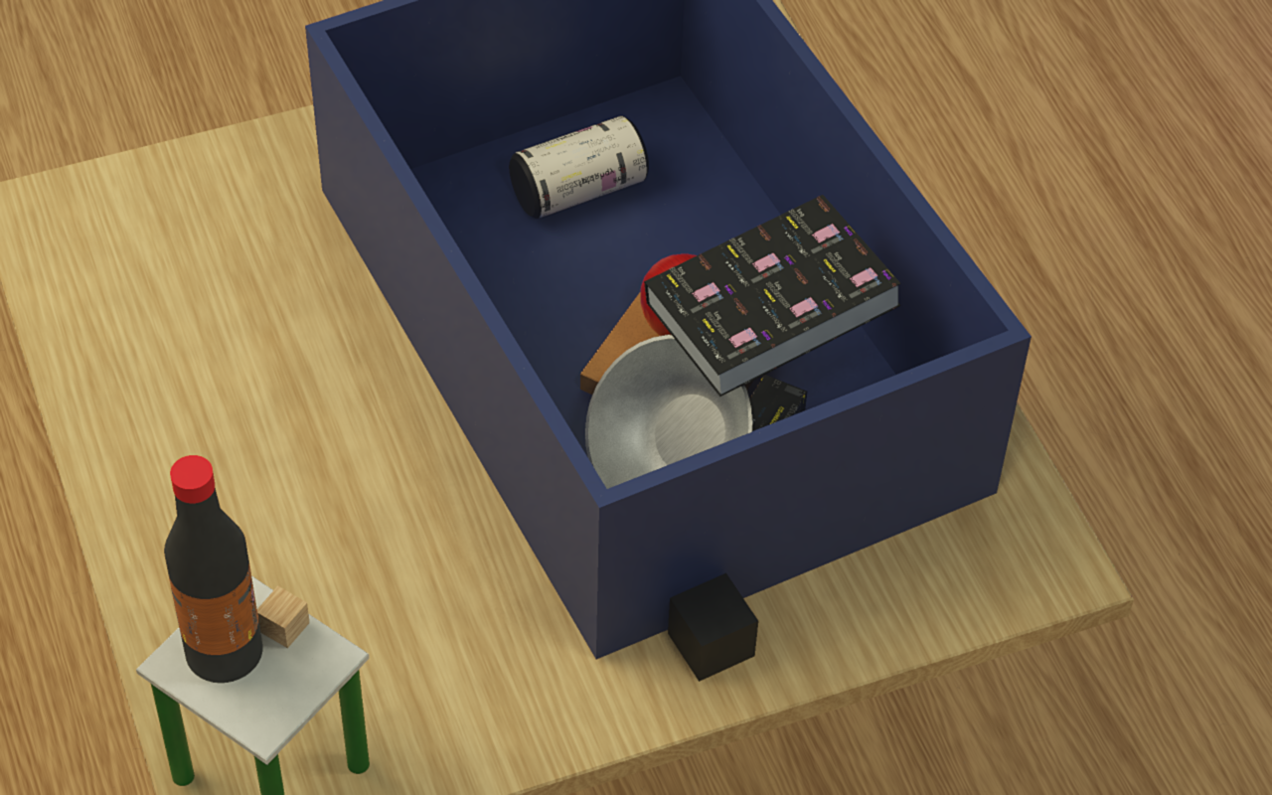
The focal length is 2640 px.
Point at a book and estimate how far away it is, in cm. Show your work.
Pixel: (772, 294)
Opposite edges: (677, 341), (867, 245)
Apparent span = √((867 − 677)² + (341 − 245)²) = 213 px
Actual span ≈ 18.6 cm
Depth = focal length × actual span ÷ apparent span = 2640 × 18.6 ÷ 213 = 230.5 cm
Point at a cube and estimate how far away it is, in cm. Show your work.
Pixel: (282, 616)
Opposite edges: (270, 638), (294, 596)
Apparent span = √((294 − 270)² + (638 − 596)²) = 48 px
Actual span ≈ 3.8 cm
Depth = focal length × actual span ÷ apparent span = 2640 × 3.8 ÷ 48 = 209.0 cm
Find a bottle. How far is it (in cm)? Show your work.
Pixel: (211, 578)
Opposite edges: (169, 576), (248, 561)
Apparent span = √((248 − 169)² + (576 − 561)²) = 80 px
Actual span ≈ 5.8 cm
Depth = focal length × actual span ÷ apparent span = 2640 × 5.8 ÷ 80 = 191.4 cm
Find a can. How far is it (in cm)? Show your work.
Pixel: (578, 167)
Opposite edges: (513, 190), (644, 144)
Apparent span = √((644 − 513)² + (190 − 144)²) = 139 px
Actual span ≈ 13.2 cm
Depth = focal length × actual span ÷ apparent span = 2640 × 13.2 ÷ 139 = 250.7 cm
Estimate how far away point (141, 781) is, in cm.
286.0
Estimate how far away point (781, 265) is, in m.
2.274
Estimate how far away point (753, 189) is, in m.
2.575
